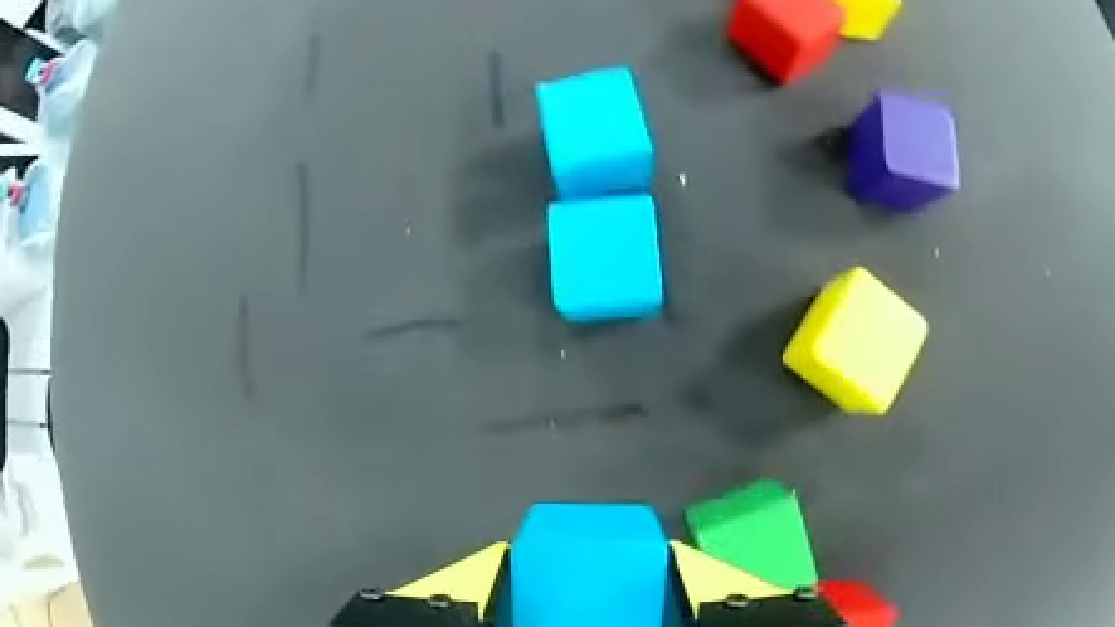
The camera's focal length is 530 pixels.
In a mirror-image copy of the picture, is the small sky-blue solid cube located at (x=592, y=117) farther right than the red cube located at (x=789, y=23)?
yes
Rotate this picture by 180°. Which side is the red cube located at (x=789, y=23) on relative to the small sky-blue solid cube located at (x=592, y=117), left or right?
left
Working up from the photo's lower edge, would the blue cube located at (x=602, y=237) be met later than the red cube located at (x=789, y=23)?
no
